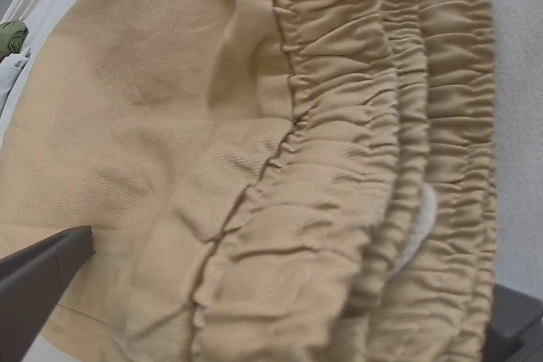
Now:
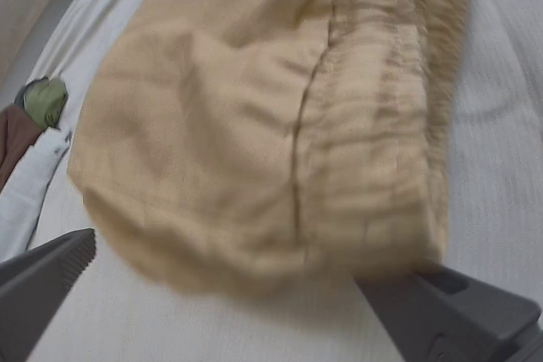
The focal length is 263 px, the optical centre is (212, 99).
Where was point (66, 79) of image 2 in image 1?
[26, 23]
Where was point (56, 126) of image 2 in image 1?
[17, 52]
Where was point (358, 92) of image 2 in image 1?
moved
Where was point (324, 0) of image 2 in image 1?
moved
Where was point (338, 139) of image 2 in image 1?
moved
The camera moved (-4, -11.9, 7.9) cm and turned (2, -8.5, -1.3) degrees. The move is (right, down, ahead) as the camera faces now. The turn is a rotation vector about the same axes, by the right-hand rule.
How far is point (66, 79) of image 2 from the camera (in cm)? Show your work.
Same point in image 1: (26, 23)
Lens distortion: too large to triangulate
Depth ≈ 47.1 cm
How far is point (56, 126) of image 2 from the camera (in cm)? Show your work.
Same point in image 1: (17, 52)
Lens distortion: too large to triangulate
Depth ≈ 39.0 cm
